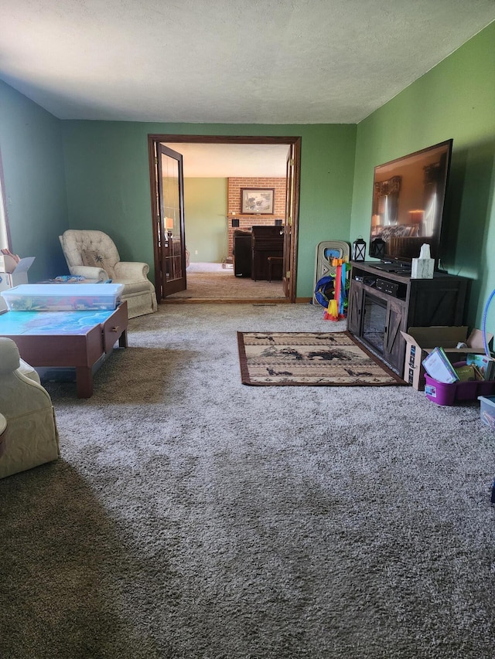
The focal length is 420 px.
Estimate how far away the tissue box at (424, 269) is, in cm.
287.1
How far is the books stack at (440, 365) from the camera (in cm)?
249.6
